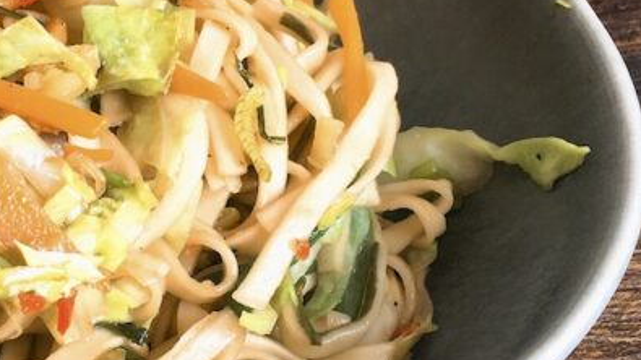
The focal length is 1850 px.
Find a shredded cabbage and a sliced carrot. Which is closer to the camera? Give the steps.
Shredded cabbage: pixel (482, 158), depth ≈ 30.6 cm
Sliced carrot: pixel (15, 99), depth ≈ 27.1 cm
Compare the depths: 27.1 < 30.6
Answer: sliced carrot
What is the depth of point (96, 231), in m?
0.27
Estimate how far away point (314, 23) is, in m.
0.32
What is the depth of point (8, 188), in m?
0.26
